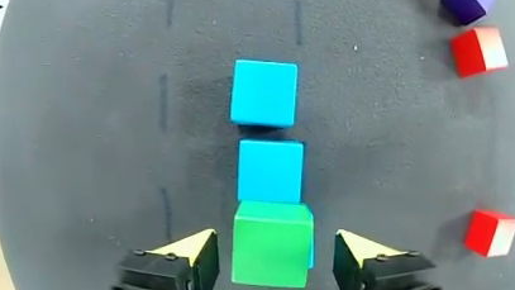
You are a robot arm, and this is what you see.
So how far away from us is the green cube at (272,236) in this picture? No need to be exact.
Its depth is about 0.10 m.
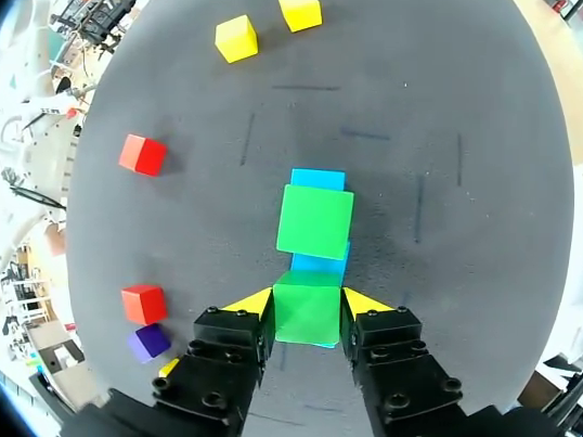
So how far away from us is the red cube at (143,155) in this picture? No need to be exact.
Its depth is about 0.15 m.
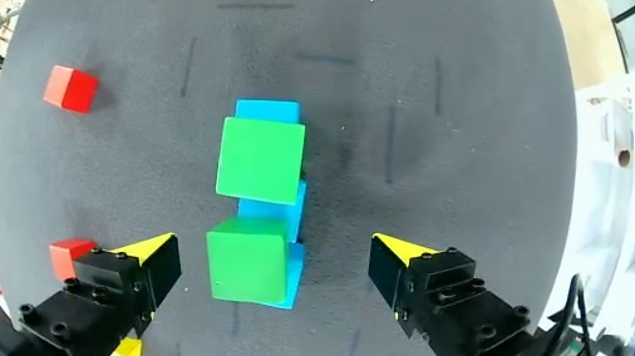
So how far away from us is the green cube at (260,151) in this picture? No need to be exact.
Its depth is about 0.09 m.
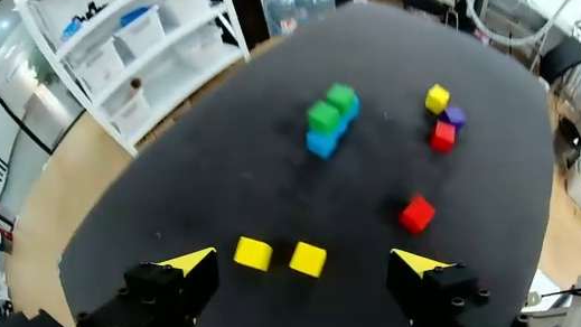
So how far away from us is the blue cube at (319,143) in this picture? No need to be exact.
Its depth is about 0.32 m.
